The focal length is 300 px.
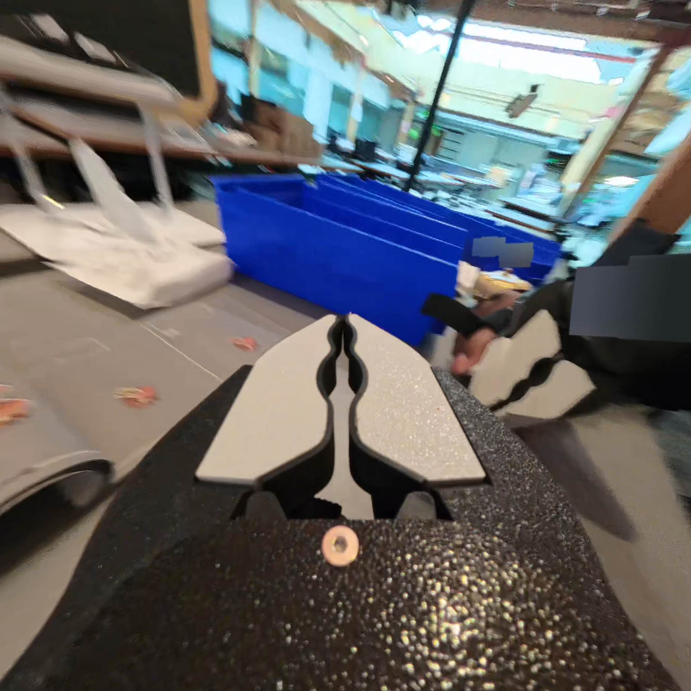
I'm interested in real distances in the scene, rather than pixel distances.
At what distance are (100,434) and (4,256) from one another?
27.2 cm

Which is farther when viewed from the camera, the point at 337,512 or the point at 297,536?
the point at 337,512

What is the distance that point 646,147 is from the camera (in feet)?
14.255

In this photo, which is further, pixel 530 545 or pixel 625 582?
pixel 625 582

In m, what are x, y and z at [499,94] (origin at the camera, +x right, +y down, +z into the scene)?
(2.507, -4.081, 4.813)

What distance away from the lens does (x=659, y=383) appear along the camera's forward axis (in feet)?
1.082

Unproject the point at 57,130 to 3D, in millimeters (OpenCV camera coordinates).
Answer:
(-1159, -870, 1194)

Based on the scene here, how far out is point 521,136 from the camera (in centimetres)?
497.0

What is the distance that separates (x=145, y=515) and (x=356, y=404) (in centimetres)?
5.1

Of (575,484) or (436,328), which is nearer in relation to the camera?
(575,484)

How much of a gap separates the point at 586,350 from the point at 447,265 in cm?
12.6

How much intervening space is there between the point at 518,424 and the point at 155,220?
0.525 metres

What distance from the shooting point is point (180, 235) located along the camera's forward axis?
0.428 meters

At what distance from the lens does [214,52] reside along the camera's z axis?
4.750m

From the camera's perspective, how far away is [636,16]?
3661 mm

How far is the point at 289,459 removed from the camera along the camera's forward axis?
0.219 ft

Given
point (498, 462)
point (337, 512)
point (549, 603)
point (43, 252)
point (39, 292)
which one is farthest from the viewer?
point (43, 252)

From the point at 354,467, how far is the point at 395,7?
6774 millimetres

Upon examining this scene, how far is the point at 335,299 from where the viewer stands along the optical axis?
34.8cm

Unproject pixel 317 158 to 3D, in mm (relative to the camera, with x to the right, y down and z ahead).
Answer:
(-258, -1737, 2748)

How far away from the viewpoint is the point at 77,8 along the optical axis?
31.7 cm

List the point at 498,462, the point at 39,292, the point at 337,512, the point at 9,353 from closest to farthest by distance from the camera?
the point at 498,462 → the point at 337,512 → the point at 9,353 → the point at 39,292
